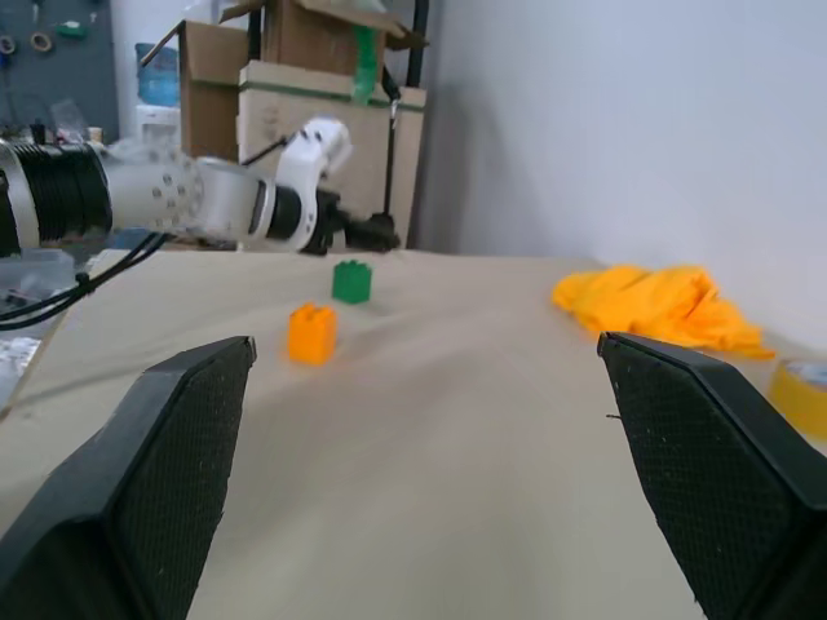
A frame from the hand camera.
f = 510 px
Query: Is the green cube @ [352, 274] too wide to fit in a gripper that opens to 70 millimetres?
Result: nope
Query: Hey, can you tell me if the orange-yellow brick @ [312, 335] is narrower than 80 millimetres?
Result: yep
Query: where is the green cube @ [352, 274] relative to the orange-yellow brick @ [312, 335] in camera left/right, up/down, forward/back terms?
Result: right by 16 millimetres, then up by 57 millimetres, then forward by 143 millimetres
